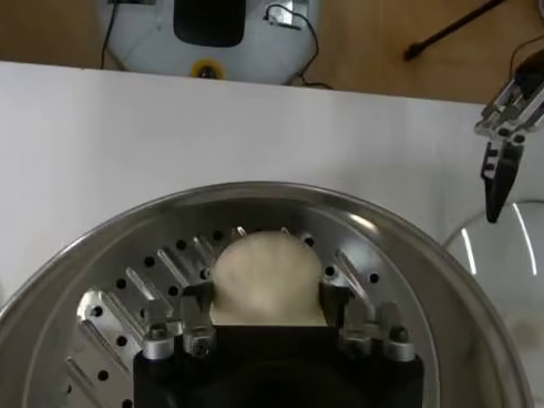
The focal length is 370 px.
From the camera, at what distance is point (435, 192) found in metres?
0.442

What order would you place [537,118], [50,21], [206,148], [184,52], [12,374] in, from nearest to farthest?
[12,374] → [537,118] → [206,148] → [184,52] → [50,21]

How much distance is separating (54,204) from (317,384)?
0.341 metres

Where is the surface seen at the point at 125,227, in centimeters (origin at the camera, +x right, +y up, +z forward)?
(-8.0, -1.3, 19.7)

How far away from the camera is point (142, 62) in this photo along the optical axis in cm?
87.0

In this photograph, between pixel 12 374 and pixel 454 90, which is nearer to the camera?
pixel 12 374

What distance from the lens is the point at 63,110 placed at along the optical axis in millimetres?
364

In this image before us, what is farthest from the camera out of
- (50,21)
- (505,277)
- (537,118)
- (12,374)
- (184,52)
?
(50,21)

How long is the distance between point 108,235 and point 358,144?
0.311m

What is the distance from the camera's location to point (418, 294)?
0.812ft

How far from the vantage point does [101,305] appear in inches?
8.72

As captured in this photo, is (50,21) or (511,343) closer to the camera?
(511,343)

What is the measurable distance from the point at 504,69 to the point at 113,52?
4.170 feet

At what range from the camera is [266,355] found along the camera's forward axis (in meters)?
0.144

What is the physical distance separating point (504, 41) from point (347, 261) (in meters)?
1.437

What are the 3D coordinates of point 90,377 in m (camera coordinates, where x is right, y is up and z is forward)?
(-0.115, -0.109, 0.222)

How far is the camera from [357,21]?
3.993 feet

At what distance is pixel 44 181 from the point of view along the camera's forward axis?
361mm

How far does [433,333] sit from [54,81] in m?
0.409

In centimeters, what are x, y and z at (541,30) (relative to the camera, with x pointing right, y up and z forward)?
(94.1, 60.7, 134.9)

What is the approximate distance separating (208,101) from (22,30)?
101.9cm

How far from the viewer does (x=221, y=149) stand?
0.396 m

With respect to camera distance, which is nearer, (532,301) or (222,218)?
(222,218)
